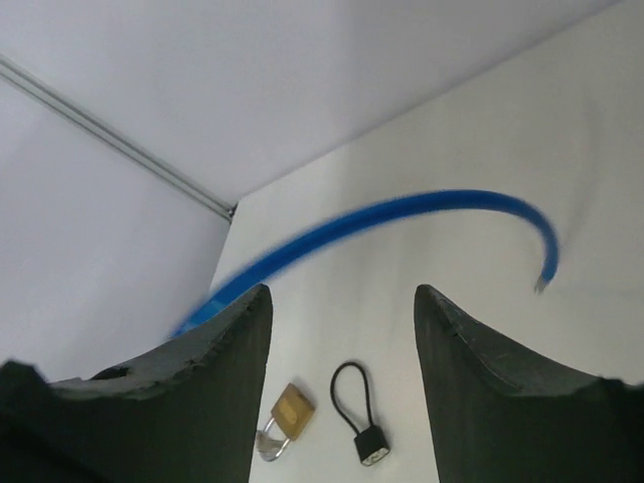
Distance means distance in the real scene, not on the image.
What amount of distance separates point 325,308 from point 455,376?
592 millimetres

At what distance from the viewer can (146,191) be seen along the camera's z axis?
1.03m

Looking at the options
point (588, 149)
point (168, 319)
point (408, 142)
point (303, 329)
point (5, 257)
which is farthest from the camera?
point (168, 319)

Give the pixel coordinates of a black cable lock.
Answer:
(362, 421)

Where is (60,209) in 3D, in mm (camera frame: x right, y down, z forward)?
(-518, -63, 883)

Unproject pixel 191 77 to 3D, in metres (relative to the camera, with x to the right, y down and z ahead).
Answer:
(-0.243, -0.307, 0.823)

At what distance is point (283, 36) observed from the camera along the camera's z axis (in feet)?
2.36

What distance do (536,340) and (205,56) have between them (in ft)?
2.29

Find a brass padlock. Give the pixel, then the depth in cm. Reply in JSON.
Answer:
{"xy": [289, 415], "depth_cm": 59.6}

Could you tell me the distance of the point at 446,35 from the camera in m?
0.67

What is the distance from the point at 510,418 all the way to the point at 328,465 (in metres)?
0.53

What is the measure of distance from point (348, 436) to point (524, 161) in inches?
16.24

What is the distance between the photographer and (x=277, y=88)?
2.653 feet

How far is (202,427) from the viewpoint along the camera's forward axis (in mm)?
79

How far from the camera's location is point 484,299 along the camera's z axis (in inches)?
19.33

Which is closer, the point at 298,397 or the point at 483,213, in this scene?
the point at 483,213

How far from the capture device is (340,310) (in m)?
0.65

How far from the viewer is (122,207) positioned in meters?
0.98

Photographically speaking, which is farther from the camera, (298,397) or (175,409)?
(298,397)
